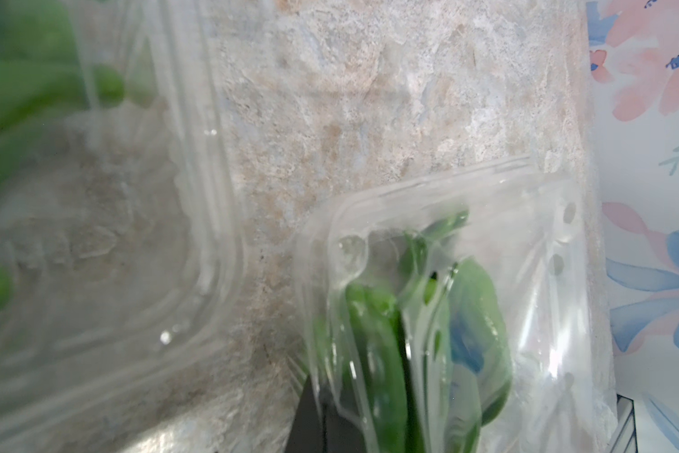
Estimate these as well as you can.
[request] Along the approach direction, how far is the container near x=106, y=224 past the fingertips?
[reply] 19mm.
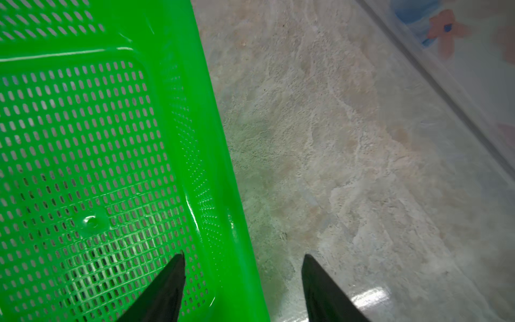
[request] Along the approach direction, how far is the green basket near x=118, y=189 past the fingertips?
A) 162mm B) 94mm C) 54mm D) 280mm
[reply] B) 94mm
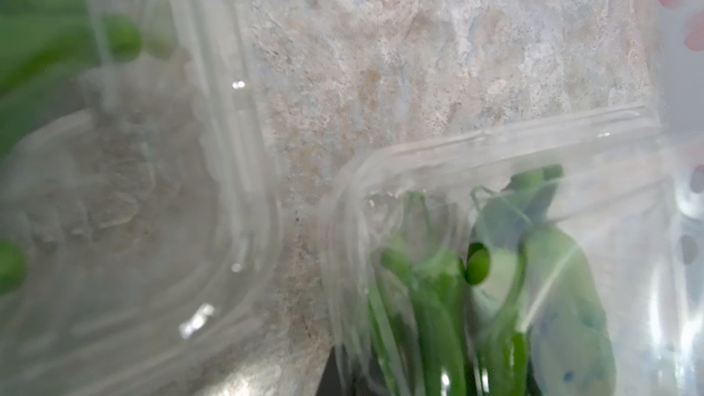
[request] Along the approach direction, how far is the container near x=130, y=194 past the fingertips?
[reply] 18mm.
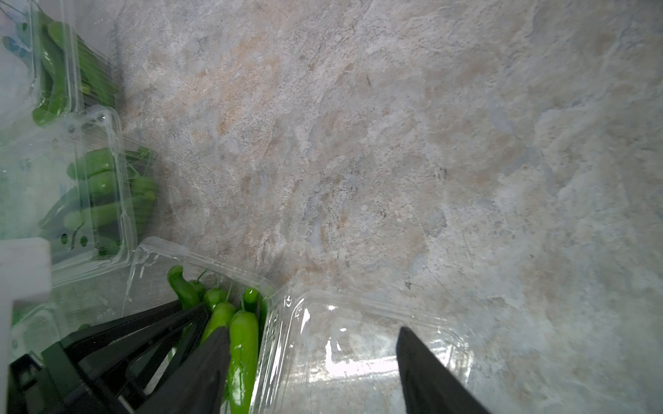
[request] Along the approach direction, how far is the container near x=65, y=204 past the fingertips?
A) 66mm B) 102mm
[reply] B) 102mm
